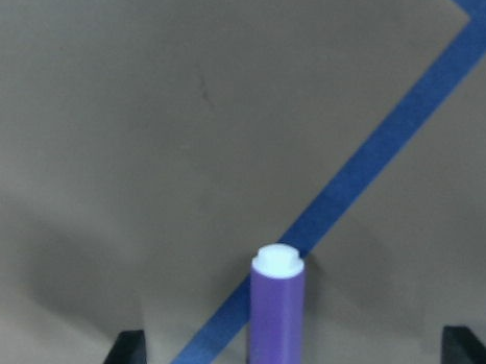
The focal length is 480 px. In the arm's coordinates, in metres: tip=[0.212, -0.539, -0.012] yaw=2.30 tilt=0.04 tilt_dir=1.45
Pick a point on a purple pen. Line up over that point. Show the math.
Purple pen: pixel (278, 332)
Spot straight below the gripper: (290, 339)
Gap right in the picture ≈ -0.005 m
Gap up in the picture ≈ 0.011 m
Picture right, in the arm's axes = (cos(yaw), sin(yaw)) = (cos(2.30), sin(2.30)) = (-0.666, 0.746)
Picture up, in the arm's axes = (-sin(yaw), cos(yaw)) = (-0.746, -0.666)
Move = gap right × picture right + gap up × picture up = -0.005 × (-0.666, 0.746) + 0.011 × (-0.746, -0.666) = (-0.005, -0.011) m
New position = tip + move = (0.212, -0.539) + (-0.005, -0.011) = (0.207, -0.550) m
Length of the move = √((-0.005)² + (-0.011)²) = 0.012 m
Lined up to begin with (within 0.02 m)? 0.012 < 0.02, so yes
